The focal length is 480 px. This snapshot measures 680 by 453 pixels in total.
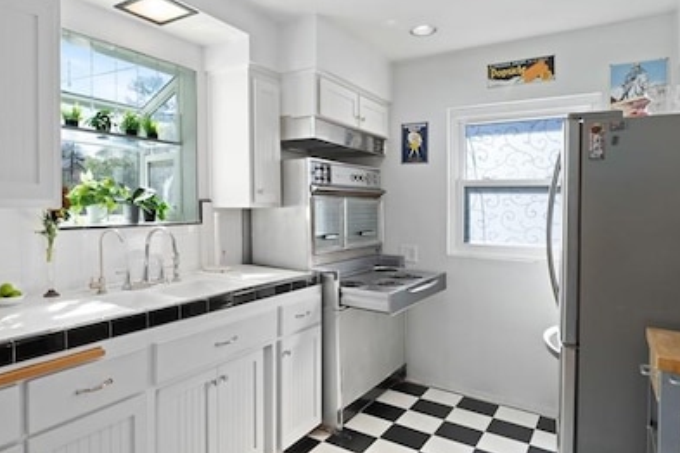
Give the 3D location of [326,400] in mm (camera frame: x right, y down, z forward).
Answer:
(-102, 1006, 2866)

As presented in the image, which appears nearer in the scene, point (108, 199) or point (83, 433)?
point (83, 433)

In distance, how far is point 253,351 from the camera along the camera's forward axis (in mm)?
2244

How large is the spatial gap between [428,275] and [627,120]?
1587mm

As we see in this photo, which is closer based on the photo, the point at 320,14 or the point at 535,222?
the point at 320,14

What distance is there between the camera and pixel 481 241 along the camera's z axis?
355 cm

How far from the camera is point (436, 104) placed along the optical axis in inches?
141

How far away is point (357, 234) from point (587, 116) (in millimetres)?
1574

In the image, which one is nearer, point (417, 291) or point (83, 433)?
point (83, 433)

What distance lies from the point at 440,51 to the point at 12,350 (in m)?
3.18

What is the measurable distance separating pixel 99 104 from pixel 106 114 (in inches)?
2.5

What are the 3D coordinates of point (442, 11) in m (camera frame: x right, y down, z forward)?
(0.55, -1.22, 2.77)

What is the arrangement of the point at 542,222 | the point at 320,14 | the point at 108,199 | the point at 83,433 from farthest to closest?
the point at 542,222 → the point at 320,14 → the point at 108,199 → the point at 83,433

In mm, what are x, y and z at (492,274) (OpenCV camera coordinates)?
(994, 311, 3455)

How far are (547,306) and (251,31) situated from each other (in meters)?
2.49

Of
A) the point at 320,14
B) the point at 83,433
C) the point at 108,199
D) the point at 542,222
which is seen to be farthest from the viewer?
the point at 542,222

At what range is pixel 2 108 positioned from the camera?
1.45 m

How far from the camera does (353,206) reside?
3313 millimetres

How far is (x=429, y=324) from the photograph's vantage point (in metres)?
3.67

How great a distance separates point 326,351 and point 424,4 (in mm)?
2025

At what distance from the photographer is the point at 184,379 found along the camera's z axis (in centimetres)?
185

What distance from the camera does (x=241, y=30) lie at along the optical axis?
2.49 meters

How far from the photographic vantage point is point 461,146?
11.7 ft
